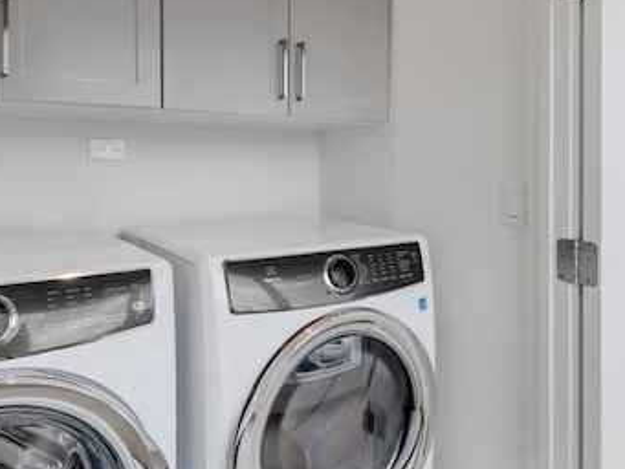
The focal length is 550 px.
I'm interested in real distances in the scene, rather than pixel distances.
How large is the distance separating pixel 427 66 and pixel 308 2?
0.42 meters

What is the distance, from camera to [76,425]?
1.06 meters

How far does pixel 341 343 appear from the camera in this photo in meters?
1.41

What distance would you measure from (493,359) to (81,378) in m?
1.05

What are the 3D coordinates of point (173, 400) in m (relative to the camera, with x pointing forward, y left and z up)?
(1.17, 0.28, -0.34)

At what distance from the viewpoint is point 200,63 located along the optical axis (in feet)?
5.07

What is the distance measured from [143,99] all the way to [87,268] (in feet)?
1.86

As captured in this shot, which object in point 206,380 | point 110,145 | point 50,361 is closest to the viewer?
point 50,361

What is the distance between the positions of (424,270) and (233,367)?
59cm

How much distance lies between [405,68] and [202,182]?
829mm

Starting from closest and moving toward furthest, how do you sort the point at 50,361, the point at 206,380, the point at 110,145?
the point at 50,361, the point at 206,380, the point at 110,145

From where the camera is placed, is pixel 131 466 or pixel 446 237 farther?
pixel 446 237

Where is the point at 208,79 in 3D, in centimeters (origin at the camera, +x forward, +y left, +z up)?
(156, 29, 44)

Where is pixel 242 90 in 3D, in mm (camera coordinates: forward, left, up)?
(1616, 203, 426)

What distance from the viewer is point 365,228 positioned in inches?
68.2

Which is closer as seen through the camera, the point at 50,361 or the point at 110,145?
the point at 50,361

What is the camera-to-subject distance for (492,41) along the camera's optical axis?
4.79 ft

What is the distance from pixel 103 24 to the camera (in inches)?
55.2

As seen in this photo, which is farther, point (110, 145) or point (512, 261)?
point (110, 145)

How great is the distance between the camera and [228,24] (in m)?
1.57

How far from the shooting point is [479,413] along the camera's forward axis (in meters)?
1.58

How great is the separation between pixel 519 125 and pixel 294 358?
0.82 metres

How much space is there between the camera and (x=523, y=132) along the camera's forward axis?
4.55ft
